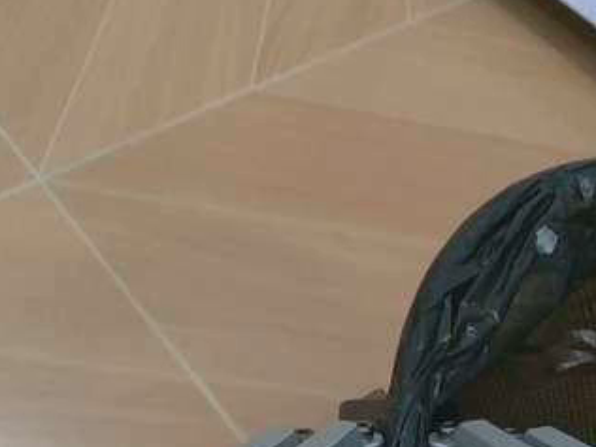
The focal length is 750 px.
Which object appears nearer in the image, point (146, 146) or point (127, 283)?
point (127, 283)

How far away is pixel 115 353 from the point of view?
49.4 centimetres

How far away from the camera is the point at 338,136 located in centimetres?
64.2

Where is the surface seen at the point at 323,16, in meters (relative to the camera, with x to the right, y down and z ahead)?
(0.026, -0.206, 0.742)

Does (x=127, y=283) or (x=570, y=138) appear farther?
(x=570, y=138)

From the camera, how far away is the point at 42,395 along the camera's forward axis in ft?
1.544

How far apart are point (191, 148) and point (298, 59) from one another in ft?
0.501

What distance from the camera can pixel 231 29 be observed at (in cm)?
70.9

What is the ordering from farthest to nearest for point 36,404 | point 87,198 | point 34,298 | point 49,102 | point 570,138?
1. point 570,138
2. point 49,102
3. point 87,198
4. point 34,298
5. point 36,404

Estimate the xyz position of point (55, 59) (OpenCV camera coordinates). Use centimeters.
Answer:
(-20.4, -13.9, 65.1)

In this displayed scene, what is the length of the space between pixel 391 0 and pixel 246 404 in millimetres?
474

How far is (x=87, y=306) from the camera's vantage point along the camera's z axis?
51.2 centimetres

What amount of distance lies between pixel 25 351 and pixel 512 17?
1.937ft

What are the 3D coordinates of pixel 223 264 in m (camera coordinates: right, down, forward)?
(-0.053, 0.030, 0.547)

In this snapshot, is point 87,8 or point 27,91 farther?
point 87,8

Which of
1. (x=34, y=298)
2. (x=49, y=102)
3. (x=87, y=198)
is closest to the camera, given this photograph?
(x=34, y=298)

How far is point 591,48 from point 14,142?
579mm

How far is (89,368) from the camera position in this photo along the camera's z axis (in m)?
0.485

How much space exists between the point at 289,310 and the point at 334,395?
71mm

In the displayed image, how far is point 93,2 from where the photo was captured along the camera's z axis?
704 millimetres

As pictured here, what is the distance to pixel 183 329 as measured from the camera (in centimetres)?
51.1

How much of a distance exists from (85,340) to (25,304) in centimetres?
4.8

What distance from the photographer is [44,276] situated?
0.521m
